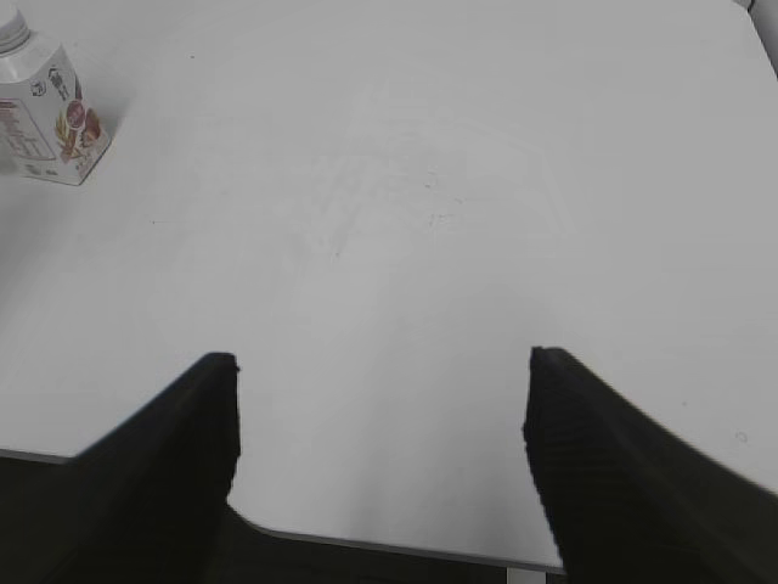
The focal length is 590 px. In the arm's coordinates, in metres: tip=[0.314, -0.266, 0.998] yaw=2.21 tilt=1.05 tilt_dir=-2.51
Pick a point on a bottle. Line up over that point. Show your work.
Bottle: at (48, 117)
Where the gripper would land: (372, 580)
Offset right in the picture ≈ -0.217 m
Offset up in the picture ≈ 0.272 m
Picture right, in the arm's axes = (cos(yaw), sin(yaw)) = (cos(2.21), sin(2.21)) = (-0.597, 0.803)
Picture up, in the arm's axes = (-sin(yaw), cos(yaw)) = (-0.803, -0.597)
Move = offset right · picture right + offset up · picture up = -0.217 · (-0.597, 0.803) + 0.272 · (-0.803, -0.597) = (-0.089, -0.337) m
New position = tip + move = (0.314, -0.266) + (-0.089, -0.337) = (0.225, -0.603) m
Length of the move = √((-0.089)² + (-0.337)²) = 0.349 m
Lined up before the move (within 0.02 m)? 0.349 ≥ 0.02, so no
